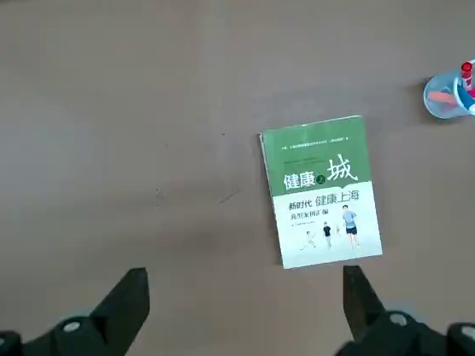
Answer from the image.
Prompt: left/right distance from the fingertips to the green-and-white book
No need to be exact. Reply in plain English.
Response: The TCP must translate sideways to align with the green-and-white book, by 4 inches to the right.

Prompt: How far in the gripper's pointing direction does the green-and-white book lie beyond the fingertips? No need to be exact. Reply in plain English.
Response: Ignoring sideways offset, the green-and-white book is ahead of the fingertips along the approach axis by 16 inches.

